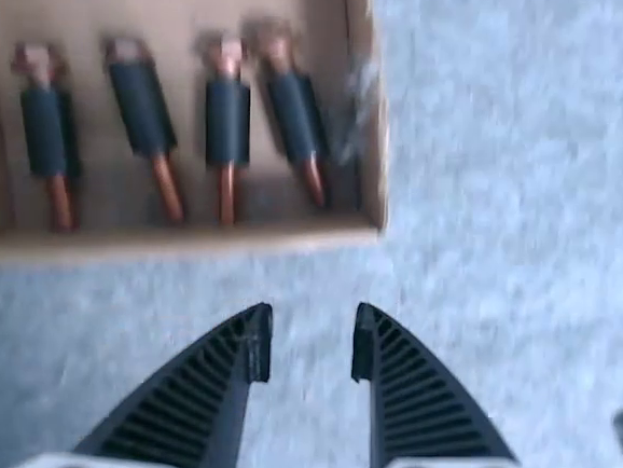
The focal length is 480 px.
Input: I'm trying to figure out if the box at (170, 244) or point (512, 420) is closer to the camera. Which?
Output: The box at (170, 244)
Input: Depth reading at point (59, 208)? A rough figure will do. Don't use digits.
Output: Twenty centimetres
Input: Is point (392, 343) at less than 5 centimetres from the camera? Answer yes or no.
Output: No
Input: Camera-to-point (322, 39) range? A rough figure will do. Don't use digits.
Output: Twenty centimetres
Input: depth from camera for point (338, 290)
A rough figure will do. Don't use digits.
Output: Twenty-two centimetres
